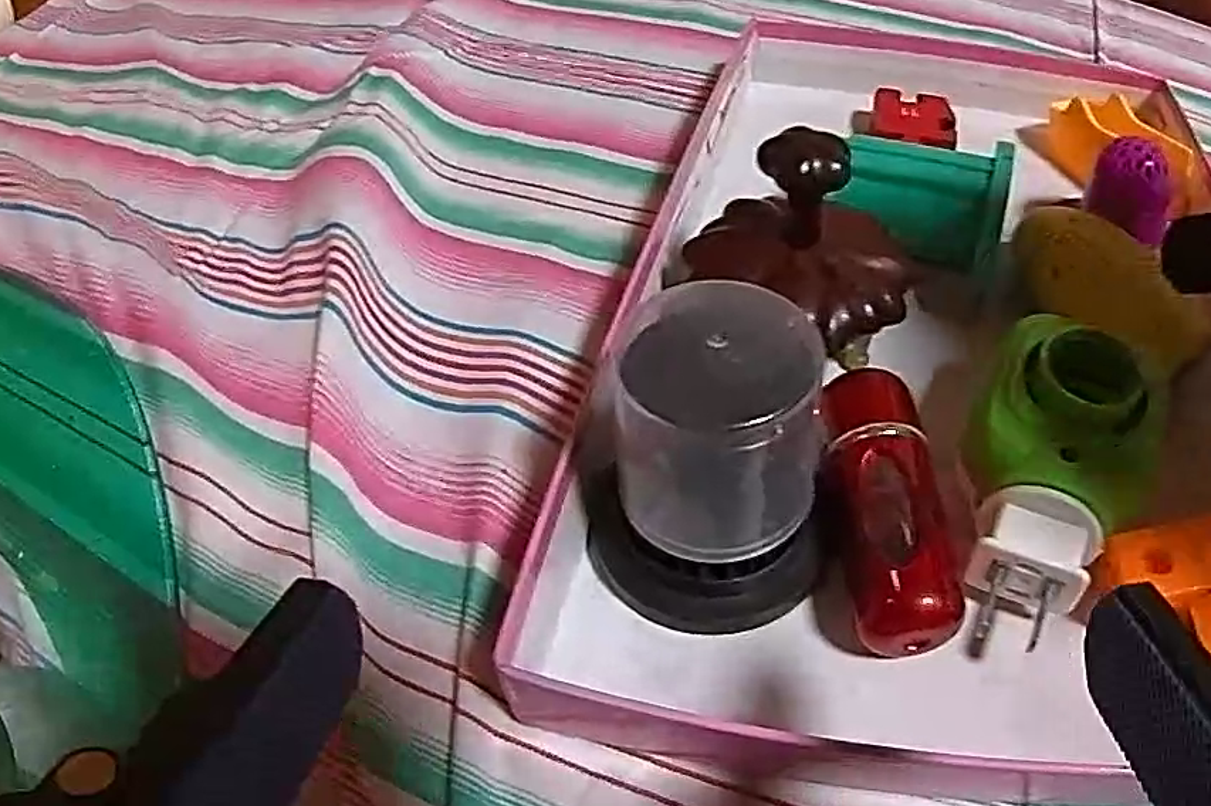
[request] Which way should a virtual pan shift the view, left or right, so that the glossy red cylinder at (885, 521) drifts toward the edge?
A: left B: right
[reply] A
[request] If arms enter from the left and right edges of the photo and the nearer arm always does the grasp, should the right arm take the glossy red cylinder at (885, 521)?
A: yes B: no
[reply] A
